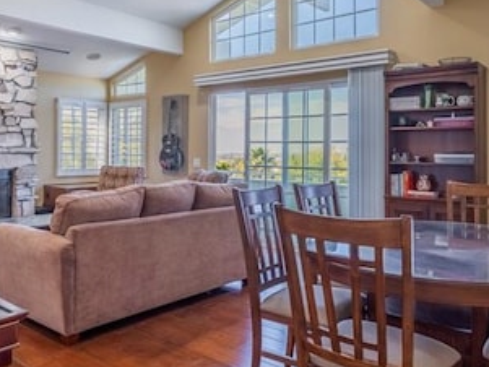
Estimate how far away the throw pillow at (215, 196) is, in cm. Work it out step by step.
Edges: (194, 198), (233, 198)
Actual size: about 31.1 cm
Apparent size = 233 - 194 = 39 px
Focal length: about 510 px
Depth = focal length * actual size / apparent size = 510 * 31.1 / 39 = 406.7 cm
